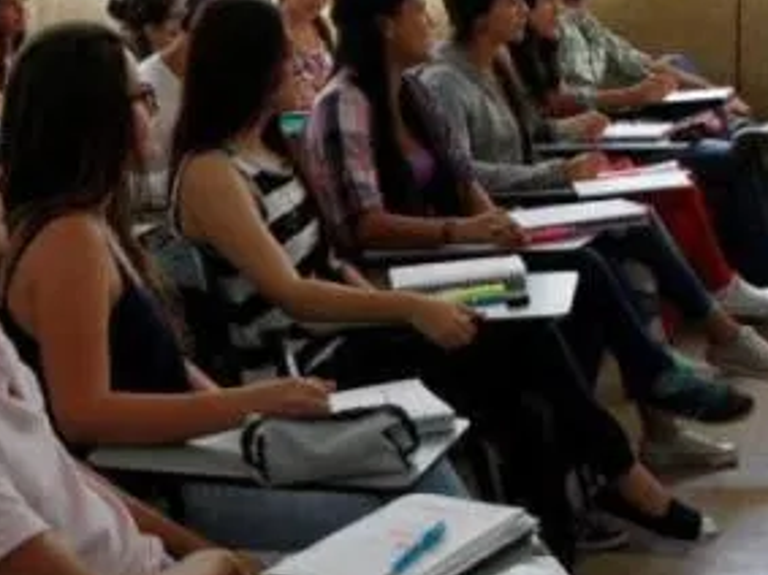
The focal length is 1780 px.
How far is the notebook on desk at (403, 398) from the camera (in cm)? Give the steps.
Opposite edges: (331, 394), (454, 422)
True span ≈ 16.5 cm
Span in the image = sqrt((454 - 331)^2 + (422 - 394)^2) = 126 px
Depth = focal length * true span / span in the image = 1780 * 16.5 / 126 = 233.1 cm
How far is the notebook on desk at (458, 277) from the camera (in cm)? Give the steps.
Opposite edges: (392, 288), (527, 277)
True span ≈ 23.1 cm
Span in the image = sqrt((527 - 392)^2 + (288 - 277)^2) = 135 px
Depth = focal length * true span / span in the image = 1780 * 23.1 / 135 = 304.6 cm
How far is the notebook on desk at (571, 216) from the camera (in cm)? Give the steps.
Opposite edges: (511, 218), (651, 210)
True span ≈ 28.2 cm
Span in the image = sqrt((651 - 511)^2 + (218 - 210)^2) = 140 px
Depth = focal length * true span / span in the image = 1780 * 28.2 / 140 = 358.5 cm
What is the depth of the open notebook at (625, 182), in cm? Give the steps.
Opposite edges: (572, 190), (691, 173)
True span ≈ 26.8 cm
Span in the image = sqrt((691 - 572)^2 + (190 - 173)^2) = 120 px
Depth = focal length * true span / span in the image = 1780 * 26.8 / 120 = 397.5 cm
